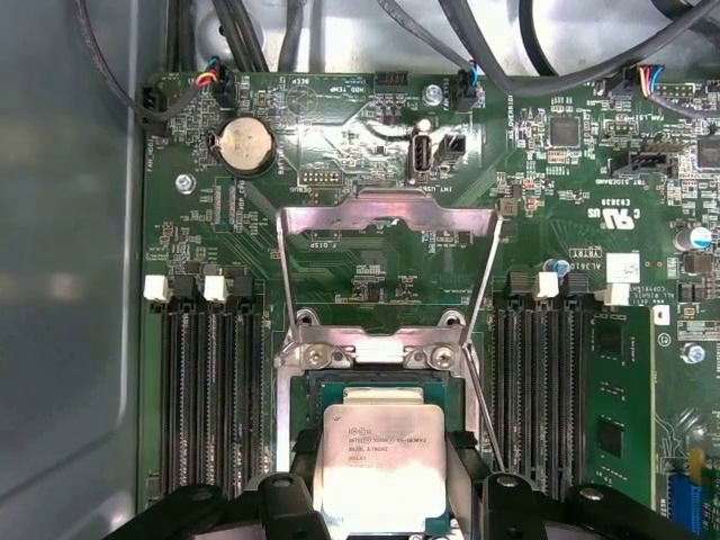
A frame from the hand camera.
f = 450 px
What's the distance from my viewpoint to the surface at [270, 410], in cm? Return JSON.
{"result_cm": 16.7}
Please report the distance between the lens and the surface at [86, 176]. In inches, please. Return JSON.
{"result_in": 5.4}
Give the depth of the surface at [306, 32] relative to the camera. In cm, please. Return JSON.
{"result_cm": 18.8}
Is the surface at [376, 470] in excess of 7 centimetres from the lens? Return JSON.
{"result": true}
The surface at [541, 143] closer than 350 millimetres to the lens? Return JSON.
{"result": true}
